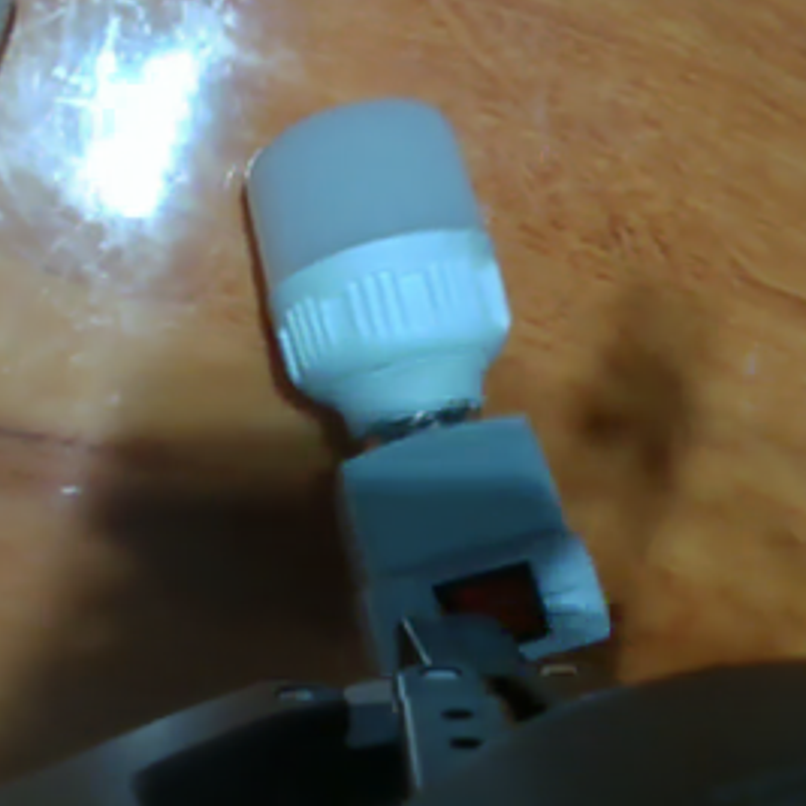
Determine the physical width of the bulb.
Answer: around 0.046 m
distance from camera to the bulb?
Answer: around 0.270 m
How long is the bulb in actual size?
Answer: around 0.066 m
